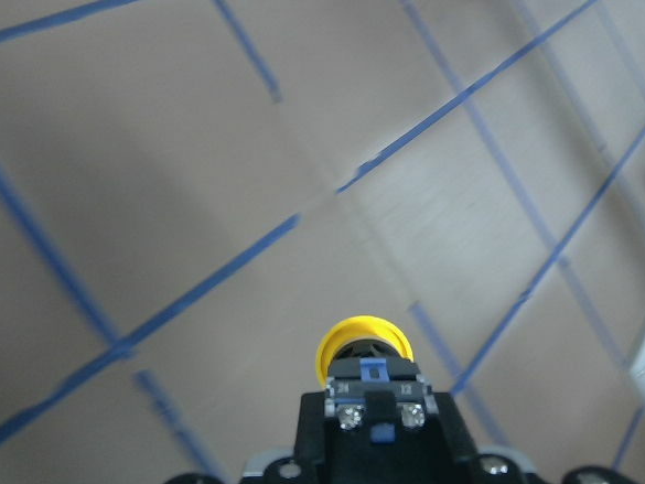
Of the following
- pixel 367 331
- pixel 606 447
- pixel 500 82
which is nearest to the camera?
pixel 367 331

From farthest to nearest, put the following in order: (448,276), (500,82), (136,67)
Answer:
(500,82) → (448,276) → (136,67)

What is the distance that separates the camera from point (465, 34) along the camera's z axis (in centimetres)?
61.1

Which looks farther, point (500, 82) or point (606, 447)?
point (500, 82)

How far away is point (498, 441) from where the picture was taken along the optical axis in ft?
1.57

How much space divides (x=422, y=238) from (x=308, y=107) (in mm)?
169

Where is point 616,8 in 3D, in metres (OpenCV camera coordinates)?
(0.476, -0.378, 0.809)

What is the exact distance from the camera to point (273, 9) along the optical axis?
48.8 centimetres

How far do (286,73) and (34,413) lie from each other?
0.34 meters

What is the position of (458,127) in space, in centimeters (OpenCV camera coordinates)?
(15.2, -12.9, 57.0)

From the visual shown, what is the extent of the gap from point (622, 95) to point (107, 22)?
2.331 feet

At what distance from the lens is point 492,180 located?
577mm

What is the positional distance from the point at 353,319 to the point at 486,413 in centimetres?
34.2

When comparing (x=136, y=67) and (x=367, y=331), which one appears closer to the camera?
(x=367, y=331)

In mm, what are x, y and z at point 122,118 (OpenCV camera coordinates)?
(-154, -95, 398)

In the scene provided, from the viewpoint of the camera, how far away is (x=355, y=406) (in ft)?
0.45

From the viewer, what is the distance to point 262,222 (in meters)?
0.43

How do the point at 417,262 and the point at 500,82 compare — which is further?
the point at 500,82

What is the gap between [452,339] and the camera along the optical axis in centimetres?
48.6

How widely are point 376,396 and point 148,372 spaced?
0.26 meters

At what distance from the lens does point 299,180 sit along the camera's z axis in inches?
17.91

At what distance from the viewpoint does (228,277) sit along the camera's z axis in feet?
1.32

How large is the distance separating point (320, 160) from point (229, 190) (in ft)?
0.31
